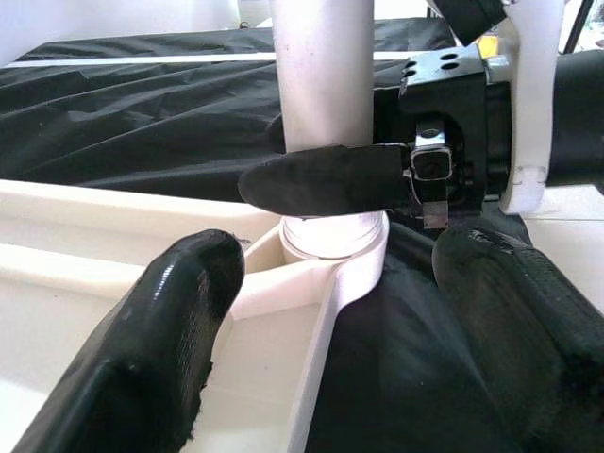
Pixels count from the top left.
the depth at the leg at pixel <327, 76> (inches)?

5.3in, roughly.

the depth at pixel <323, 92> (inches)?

5.4in, roughly.

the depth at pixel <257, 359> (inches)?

7.4in, roughly.

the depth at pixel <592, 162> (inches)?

4.4in, roughly.

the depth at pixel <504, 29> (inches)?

4.1in, roughly.

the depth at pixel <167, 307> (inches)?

2.5in, roughly.

